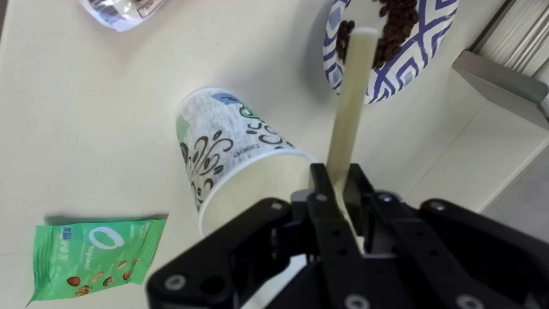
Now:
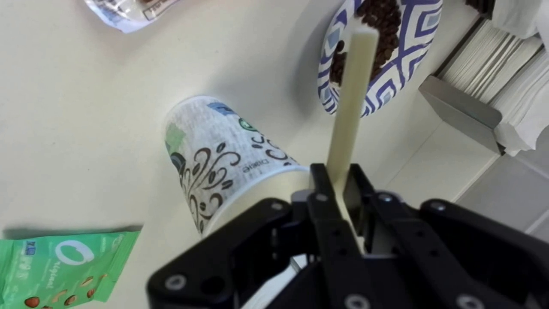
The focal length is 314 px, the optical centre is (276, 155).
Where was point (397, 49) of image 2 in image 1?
[417, 24]
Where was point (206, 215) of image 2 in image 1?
[201, 200]
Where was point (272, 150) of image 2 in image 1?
[266, 136]
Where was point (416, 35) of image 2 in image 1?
[437, 7]
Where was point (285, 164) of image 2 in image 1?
[276, 148]
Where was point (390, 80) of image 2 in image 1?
[411, 58]
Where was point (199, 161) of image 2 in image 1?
[198, 149]
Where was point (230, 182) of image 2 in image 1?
[221, 167]
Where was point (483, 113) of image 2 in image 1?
[526, 87]
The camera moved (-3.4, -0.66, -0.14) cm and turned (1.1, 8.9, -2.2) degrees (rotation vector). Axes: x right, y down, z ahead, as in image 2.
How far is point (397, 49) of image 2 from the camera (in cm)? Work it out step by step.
Same point in image 1: (417, 24)
Lens distortion: small
Corrected for the turn = (417, 24) rotated by (-1.1, -8.9, 2.2) degrees = (365, 42)
Shift in x = 365 - 397 = -32 px
Pixels from centre = 365 - 276 = 89 px
Depth = (focal length × move right - pixels from centre × move ahead) / shift = (314 × (-3.4) - 89 × (-0.14)) / (-32) = (-1067.6 - (-12.46)) / (-32) = -1055.14 / (-32) = 33.0 cm
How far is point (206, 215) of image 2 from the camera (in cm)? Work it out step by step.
Same point in image 1: (201, 200)
Lens distortion: small
Corrected for the turn = (201, 200) rotated by (-1.1, -8.9, 2.2) degrees = (145, 205)
Shift in x = 145 - 206 = -61 px
Pixels from centre = 145 - 276 = -131 px
Depth = (focal length × move right - pixels from centre × move ahead) / shift = (314 × (-3.4) - (-131) × (-0.14)) / (-61) = (-1067.6 - 18.34) / (-61) = -1085.94 / (-61) = 17.8 cm
